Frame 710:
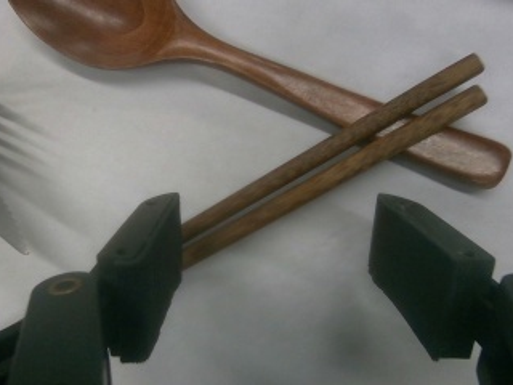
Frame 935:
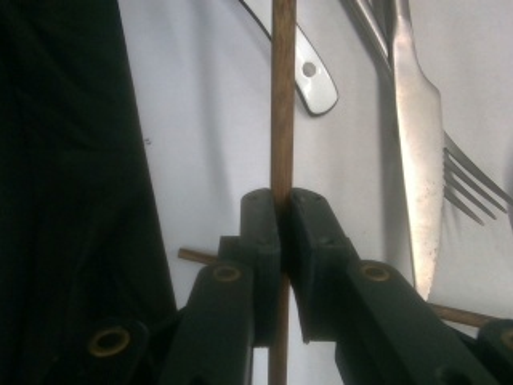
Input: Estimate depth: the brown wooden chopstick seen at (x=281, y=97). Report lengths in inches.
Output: Around 3.3 inches.
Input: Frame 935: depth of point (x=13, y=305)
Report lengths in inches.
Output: Point (x=13, y=305) sits about 7.0 inches away.
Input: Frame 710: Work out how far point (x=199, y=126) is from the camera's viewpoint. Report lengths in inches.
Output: 5.0 inches from the camera.
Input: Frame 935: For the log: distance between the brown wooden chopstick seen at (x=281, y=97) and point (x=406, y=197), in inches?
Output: Around 3.7 inches, point to point.
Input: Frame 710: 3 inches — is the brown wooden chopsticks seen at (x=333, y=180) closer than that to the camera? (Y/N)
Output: N
